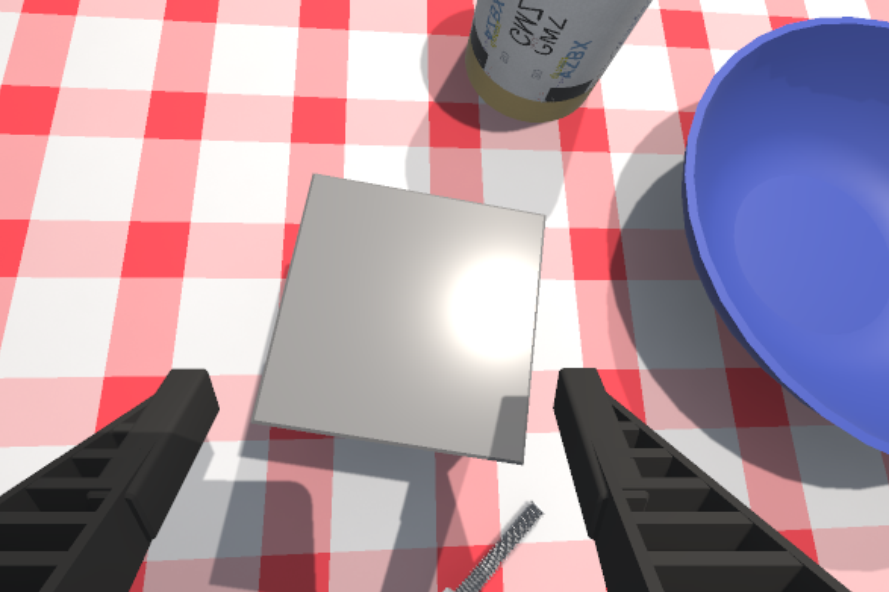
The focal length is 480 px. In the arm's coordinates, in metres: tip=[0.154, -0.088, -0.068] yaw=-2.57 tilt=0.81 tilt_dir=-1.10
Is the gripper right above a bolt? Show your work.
Bolt: pixel (488, 567)
Spot straight below the gripper: (385, 390)
Offset right in the image ≈ 0.033 m
Offset up in the image ≈ -0.052 m
Image right, in the arm's axes = (cos(yaw), sin(yaw)) = (cos(-2.57), sin(-2.57)) = (-0.841, -0.541)
Image up, in the arm's axes = (-sin(yaw), cos(yaw)) = (0.541, -0.841)
Move = offset right * image right + offset up * image up = 0.033 * (-0.841, -0.541) + (-0.052) * (0.541, -0.841) = (-0.056, 0.026) m
Target = tip + move = (0.154, -0.088) + (-0.056, 0.026) = (0.098, -0.062) m
Distance to move = sqrt((-0.056)^2 + 0.026^2) = 0.062 m
Lined up (within 0.02 m)? 0.062 >= 0.02, so no
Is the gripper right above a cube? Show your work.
Cube: pixel (406, 321)
Spot straight below the gripper: (385, 390)
Offset right in the image ≈ 0.004 m
Offset up in the image ≈ 0.016 m
Image right, in the arm's axes = (cos(yaw), sin(yaw)) = (cos(-2.57), sin(-2.57)) = (-0.841, -0.541)
Image up, in the arm's axes = (-sin(yaw), cos(yaw)) = (0.541, -0.841)
Move = offset right * image right + offset up * image up = 0.004 * (-0.841, -0.541) + 0.016 * (0.541, -0.841) = (0.005, -0.016) m
Target = tip + move = (0.154, -0.088) + (0.005, -0.016) = (0.159, -0.104) m
Distance to move = sqrt(0.005^2 + (-0.016)^2) = 0.017 m
Lined up (within 0.02 m)? 0.017 < 0.02, so yes
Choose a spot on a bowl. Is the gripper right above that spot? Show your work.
Bowl: pixel (817, 217)
Spot straight below the gripper: (385, 390)
Offset right in the image ≈ 0.177 m
Offset up in the image ≈ 0.070 m
Image right, in the arm's axes = (cos(yaw), sin(yaw)) = (cos(-2.57), sin(-2.57)) = (-0.841, -0.541)
Image up, in the arm's axes = (-sin(yaw), cos(yaw)) = (0.541, -0.841)
Move = offset right * image right + offset up * image up = 0.177 * (-0.841, -0.541) + 0.070 * (0.541, -0.841) = (-0.111, -0.155) m
Target = tip + move = (0.154, -0.088) + (-0.111, -0.155) = (0.043, -0.243) m
Distance to move = sqrt((-0.111)^2 + (-0.155)^2) = 0.191 m
Lined up (within 0.02 m)? 0.191 >= 0.02, so no
